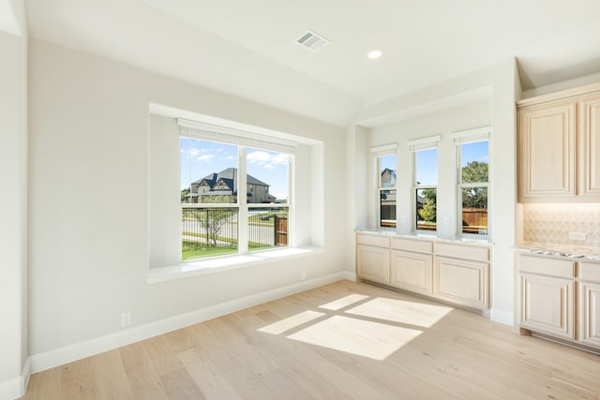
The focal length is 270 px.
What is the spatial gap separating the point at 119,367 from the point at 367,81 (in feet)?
13.8

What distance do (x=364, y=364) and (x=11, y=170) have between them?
10.3ft

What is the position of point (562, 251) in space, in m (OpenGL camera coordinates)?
(2.60, -0.51, -2.62)

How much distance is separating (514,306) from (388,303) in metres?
1.40

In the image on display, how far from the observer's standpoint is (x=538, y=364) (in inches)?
90.1

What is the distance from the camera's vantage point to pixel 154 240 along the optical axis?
322 cm

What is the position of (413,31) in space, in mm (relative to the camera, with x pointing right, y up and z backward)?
(1115, 1651, -2594)

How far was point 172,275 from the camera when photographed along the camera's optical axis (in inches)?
114

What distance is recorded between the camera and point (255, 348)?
102 inches

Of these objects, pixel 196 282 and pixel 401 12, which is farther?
pixel 196 282

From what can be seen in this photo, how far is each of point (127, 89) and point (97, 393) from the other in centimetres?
266

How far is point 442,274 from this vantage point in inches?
143

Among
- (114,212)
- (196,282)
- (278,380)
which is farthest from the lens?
(196,282)

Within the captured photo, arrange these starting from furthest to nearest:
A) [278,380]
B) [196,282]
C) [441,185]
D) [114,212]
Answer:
[441,185]
[196,282]
[114,212]
[278,380]

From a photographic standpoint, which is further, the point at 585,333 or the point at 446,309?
the point at 446,309

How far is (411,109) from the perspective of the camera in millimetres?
3982

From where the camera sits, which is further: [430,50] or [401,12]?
[430,50]

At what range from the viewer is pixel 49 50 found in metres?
2.29

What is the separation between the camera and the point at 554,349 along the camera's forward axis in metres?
2.52

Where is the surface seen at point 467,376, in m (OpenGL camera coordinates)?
(1.36, -1.43, -2.15)

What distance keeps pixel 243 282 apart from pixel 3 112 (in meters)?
2.74

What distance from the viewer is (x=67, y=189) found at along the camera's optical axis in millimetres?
2344

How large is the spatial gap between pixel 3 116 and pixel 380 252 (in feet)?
14.7
